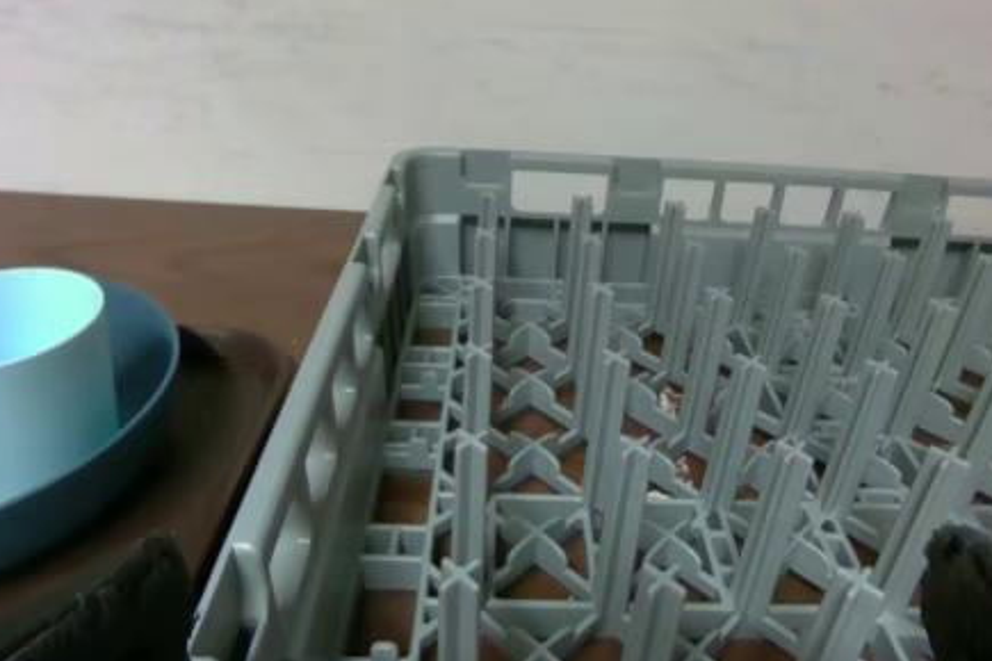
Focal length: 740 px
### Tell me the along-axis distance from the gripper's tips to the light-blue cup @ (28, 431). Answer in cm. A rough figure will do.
The light-blue cup @ (28, 431): 16 centimeters.

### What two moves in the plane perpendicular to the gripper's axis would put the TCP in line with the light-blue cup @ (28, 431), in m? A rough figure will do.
Aligning the claw with the light-blue cup @ (28, 431) in the end effector's frame takes 0.19 meters to the left and 0.08 meters down.

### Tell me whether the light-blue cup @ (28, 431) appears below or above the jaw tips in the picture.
In the picture, the light-blue cup @ (28, 431) is above the jaw tips.

